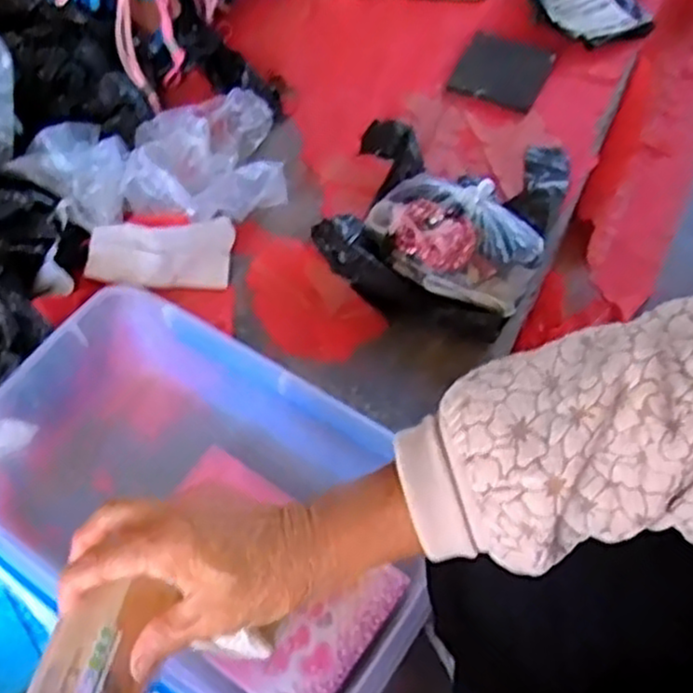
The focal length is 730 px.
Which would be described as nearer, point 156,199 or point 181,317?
point 181,317

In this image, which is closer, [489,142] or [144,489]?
[144,489]

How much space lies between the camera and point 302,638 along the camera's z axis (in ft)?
1.781

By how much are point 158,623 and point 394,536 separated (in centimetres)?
12.2

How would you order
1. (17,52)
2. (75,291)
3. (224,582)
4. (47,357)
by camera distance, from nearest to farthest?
1. (224,582)
2. (47,357)
3. (75,291)
4. (17,52)

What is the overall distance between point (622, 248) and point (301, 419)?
1.991ft

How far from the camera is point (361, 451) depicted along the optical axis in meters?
0.583

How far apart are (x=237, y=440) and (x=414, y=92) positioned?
18.88 inches

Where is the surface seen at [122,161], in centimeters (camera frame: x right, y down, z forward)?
(-22.4, -18.1, 74.0)

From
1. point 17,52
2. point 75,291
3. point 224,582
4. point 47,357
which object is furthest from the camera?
point 17,52

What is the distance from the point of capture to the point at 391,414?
2.293 ft

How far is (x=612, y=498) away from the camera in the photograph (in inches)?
12.58

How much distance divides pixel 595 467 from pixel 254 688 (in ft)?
1.098

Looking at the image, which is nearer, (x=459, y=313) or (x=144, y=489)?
(x=144, y=489)

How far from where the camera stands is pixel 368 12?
96.6cm

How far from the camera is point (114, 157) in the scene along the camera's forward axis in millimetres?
742

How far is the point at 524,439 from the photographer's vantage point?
31.7 centimetres

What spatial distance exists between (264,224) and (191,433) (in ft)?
0.880

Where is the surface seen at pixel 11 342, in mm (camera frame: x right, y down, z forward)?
(-282, -3, 599)

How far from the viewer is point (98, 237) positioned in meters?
0.710

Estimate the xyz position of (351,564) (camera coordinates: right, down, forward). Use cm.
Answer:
(0.2, 10.4, 33.9)

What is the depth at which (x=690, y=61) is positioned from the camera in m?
1.223

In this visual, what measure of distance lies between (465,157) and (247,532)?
0.626 m
